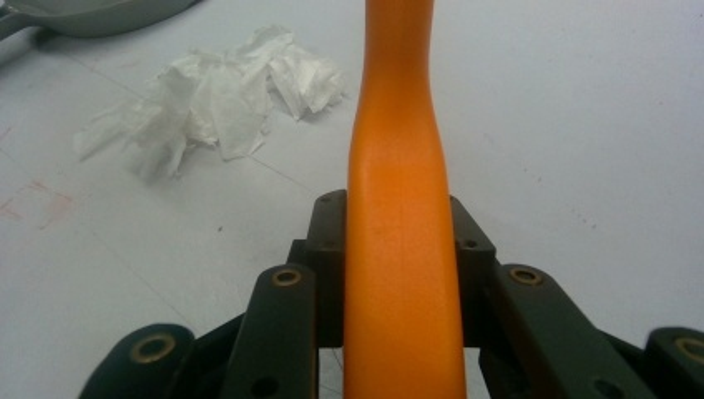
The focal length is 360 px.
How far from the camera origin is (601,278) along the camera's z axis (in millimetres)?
164

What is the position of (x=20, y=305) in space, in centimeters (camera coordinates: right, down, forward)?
(-17.6, 5.6, 19.1)

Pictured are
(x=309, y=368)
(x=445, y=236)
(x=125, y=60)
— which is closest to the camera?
(x=309, y=368)

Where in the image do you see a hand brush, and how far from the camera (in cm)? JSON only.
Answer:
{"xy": [399, 206], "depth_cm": 7.8}

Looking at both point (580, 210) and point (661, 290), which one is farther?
point (580, 210)

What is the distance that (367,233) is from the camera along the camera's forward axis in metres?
0.076

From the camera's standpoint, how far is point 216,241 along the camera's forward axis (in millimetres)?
199

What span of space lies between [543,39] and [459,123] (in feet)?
0.352

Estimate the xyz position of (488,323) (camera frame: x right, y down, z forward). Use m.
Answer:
(0.028, 0.026, 0.074)

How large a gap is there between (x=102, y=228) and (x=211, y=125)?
91 mm

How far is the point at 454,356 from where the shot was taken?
6.5 cm

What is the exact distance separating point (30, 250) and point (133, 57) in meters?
0.186

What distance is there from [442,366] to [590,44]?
280 millimetres

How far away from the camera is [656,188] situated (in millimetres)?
186

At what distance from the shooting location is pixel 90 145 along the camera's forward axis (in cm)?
25.6

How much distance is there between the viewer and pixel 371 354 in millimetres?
65

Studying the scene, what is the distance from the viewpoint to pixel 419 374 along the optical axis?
0.063 meters

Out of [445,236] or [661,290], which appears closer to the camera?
[445,236]
